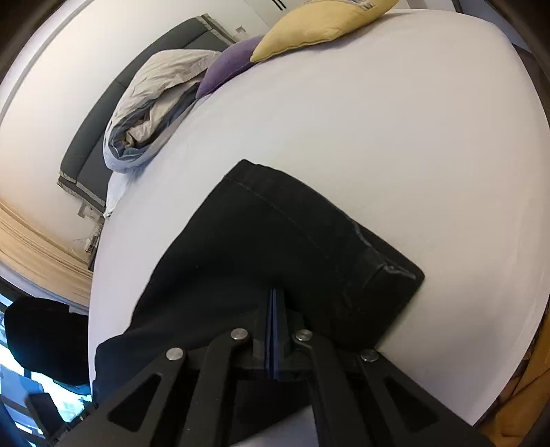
Of the rolled grey duvet located at (154, 102) and the point at (352, 196), the shallower in depth is the point at (352, 196).
Seen from the camera, the purple cushion located at (230, 65) lies at a depth of 61.1 cm.
The point at (348, 175) has a depth from the camera of 16.6 cm.
The point at (352, 130) is at a depth of 18.7 cm.
